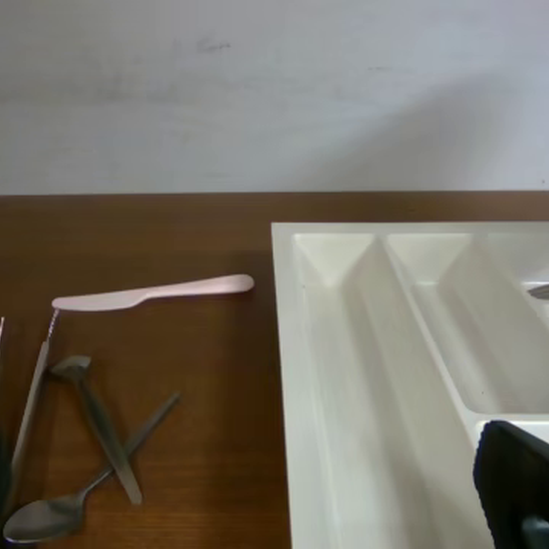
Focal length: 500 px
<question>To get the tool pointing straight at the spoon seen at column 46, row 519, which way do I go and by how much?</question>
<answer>10.5 centimeters to the left, 15.7 centimeters down</answer>
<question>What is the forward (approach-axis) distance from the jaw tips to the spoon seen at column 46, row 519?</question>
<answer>10.5 centimeters</answer>
